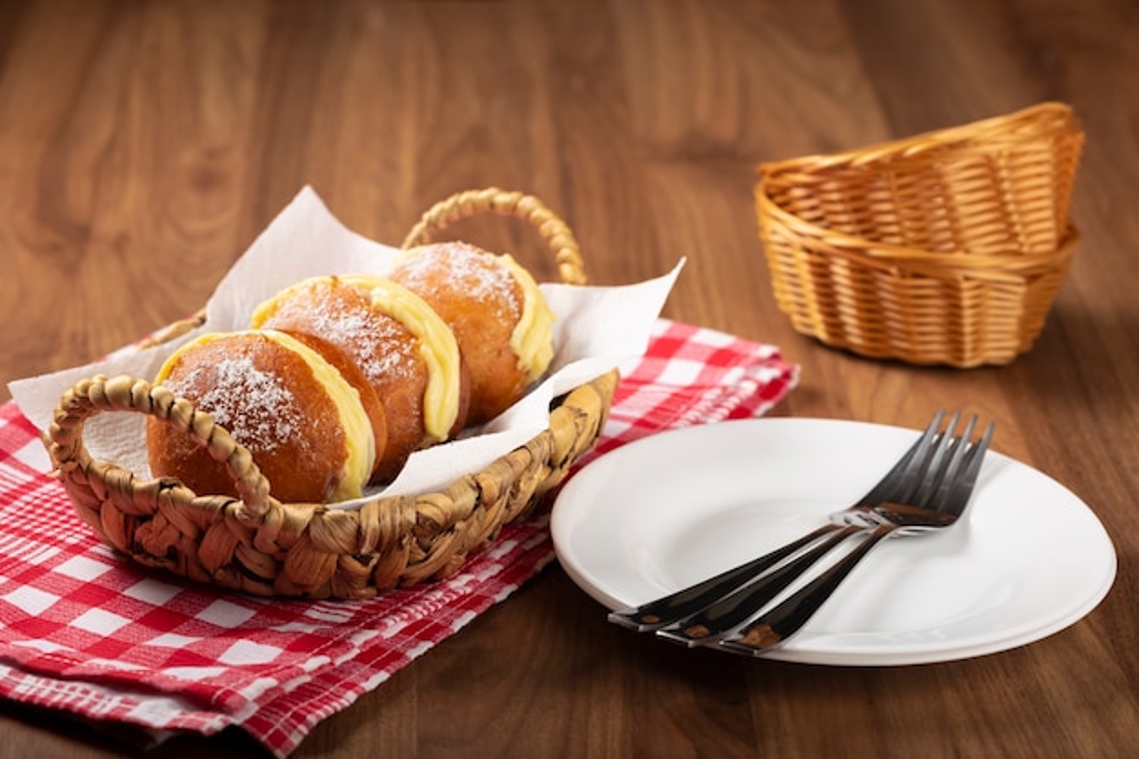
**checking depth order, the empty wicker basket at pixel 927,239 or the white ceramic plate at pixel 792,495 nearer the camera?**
The white ceramic plate

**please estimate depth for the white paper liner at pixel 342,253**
112.1 cm

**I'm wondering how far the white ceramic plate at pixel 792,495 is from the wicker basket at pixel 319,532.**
21.8 cm

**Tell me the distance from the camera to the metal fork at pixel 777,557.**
90.9 cm

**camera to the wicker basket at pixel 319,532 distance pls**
86.9 cm

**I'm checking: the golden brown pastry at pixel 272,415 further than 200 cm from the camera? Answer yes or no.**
No

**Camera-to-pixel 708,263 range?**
132.1 cm

